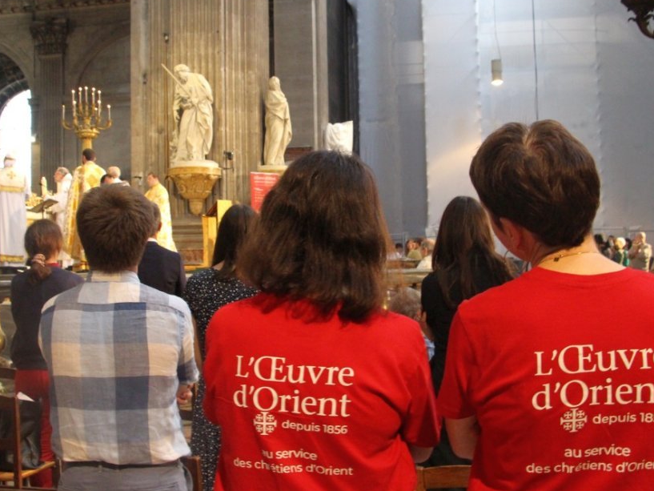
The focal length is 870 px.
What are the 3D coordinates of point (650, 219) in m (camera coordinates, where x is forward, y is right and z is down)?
(18.31, 6.64, -0.53)

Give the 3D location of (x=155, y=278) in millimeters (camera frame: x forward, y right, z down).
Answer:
(4061, -802, 154)

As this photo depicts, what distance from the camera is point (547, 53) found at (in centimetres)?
1879

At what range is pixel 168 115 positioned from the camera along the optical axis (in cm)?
1299

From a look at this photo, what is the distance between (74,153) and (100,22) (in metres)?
3.79

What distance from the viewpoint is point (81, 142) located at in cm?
2271

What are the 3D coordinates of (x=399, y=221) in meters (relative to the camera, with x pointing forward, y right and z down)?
(20.50, 1.68, -0.56)

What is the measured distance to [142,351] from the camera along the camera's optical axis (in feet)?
7.12

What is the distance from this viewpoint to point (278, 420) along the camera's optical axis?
155 centimetres

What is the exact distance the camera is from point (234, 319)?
1608 mm

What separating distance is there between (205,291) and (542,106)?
17.0m

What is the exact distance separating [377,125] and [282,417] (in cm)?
1950

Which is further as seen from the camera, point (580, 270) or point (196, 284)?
point (196, 284)

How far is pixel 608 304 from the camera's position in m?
1.47

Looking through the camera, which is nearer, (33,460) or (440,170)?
(33,460)

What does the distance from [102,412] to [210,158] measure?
36.7 ft

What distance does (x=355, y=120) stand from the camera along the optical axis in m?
22.5

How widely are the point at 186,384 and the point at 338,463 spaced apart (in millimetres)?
883

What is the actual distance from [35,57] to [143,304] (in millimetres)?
23398

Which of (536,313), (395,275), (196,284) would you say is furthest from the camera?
(196,284)

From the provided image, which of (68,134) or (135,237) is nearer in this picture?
(135,237)

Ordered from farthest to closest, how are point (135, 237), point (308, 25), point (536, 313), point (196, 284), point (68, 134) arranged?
1. point (68, 134)
2. point (308, 25)
3. point (196, 284)
4. point (135, 237)
5. point (536, 313)

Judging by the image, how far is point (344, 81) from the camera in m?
23.0
